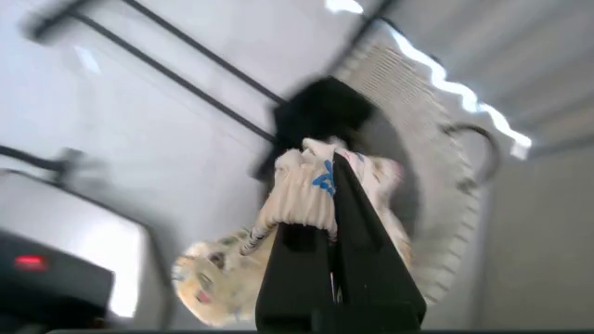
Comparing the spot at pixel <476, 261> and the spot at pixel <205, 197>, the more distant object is the spot at pixel <476, 261>.
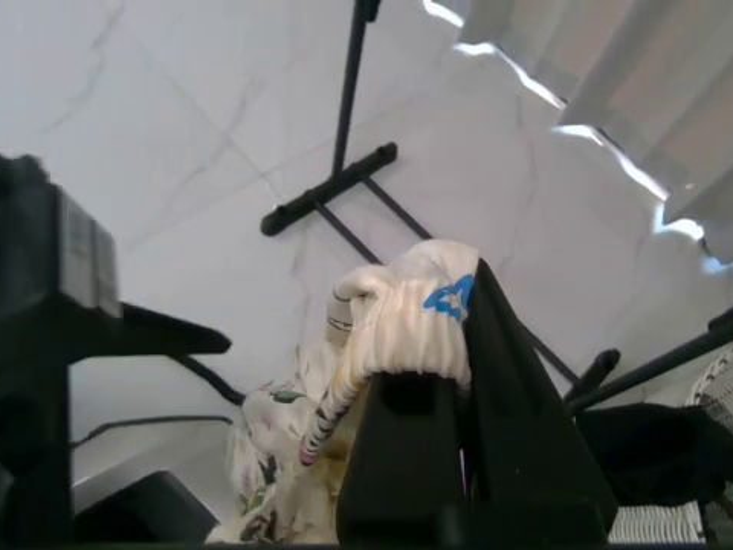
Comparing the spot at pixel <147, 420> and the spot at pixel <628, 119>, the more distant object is the spot at pixel <628, 119>.
